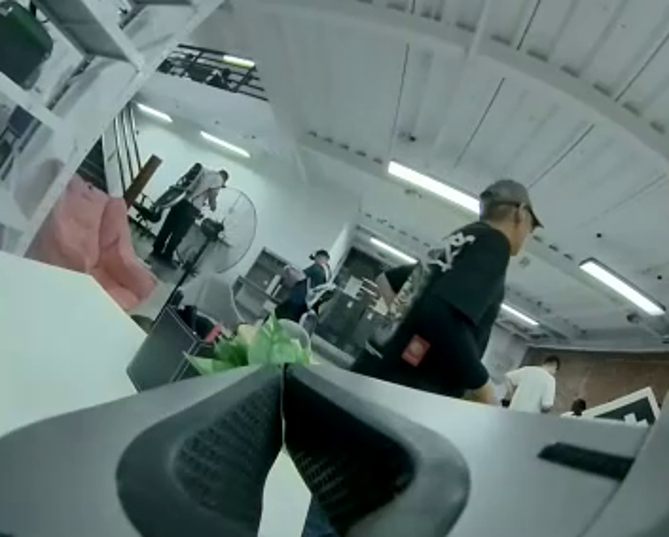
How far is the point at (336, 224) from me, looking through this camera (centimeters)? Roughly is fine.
436 cm

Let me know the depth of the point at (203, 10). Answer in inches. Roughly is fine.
37 in

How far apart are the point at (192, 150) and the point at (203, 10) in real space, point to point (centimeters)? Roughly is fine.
430 cm

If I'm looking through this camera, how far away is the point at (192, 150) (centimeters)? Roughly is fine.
461 cm

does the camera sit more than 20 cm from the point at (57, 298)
Yes

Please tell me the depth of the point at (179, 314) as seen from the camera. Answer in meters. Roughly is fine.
0.36 m

